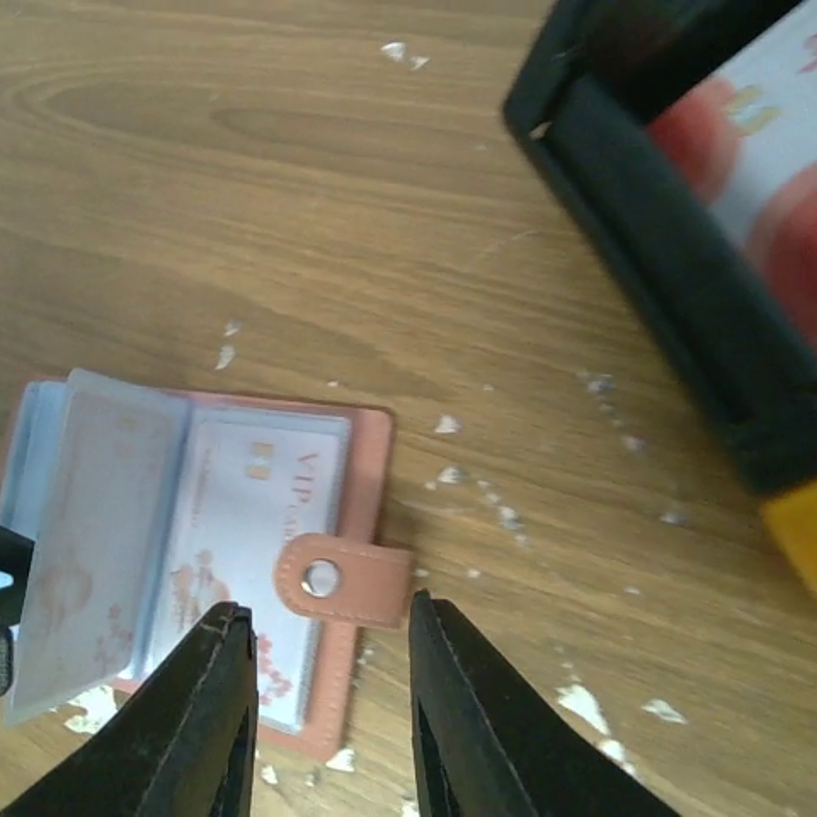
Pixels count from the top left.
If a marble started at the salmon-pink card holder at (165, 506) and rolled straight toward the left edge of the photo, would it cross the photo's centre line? no
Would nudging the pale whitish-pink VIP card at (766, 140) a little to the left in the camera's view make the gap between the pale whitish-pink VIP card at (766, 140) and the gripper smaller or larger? smaller
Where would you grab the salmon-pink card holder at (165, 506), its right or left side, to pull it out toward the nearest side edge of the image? left
